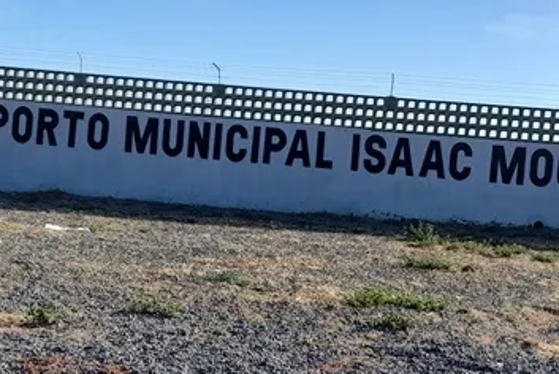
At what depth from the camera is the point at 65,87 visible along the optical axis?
21.6 meters

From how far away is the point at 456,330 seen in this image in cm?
839

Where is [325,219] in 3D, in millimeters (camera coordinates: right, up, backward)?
(859, -604, -19182)

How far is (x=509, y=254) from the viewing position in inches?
590

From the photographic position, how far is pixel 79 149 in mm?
21362

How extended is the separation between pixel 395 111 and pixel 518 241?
428 centimetres

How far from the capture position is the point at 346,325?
8.38 metres

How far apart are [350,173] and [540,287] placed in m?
8.98

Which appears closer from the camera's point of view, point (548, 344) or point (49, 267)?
point (548, 344)

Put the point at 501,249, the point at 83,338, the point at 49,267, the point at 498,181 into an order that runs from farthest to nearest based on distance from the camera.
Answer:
the point at 498,181 > the point at 501,249 > the point at 49,267 > the point at 83,338

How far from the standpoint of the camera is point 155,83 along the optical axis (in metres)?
21.2

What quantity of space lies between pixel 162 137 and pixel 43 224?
5.64 m

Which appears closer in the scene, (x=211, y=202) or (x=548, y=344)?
(x=548, y=344)

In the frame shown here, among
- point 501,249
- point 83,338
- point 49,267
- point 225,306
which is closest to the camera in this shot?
point 83,338

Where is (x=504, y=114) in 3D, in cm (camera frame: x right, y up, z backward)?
(434, 139, -1962)

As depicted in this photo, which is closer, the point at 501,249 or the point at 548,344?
the point at 548,344

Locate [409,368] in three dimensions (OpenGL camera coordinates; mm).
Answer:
(871, -1215, -6884)

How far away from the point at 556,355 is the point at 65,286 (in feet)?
15.2

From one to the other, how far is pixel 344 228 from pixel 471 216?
3.06 m

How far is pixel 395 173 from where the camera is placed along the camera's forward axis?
2002cm

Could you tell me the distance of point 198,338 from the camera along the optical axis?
762 centimetres

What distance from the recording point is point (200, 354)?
708cm

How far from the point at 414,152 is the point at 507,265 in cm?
648
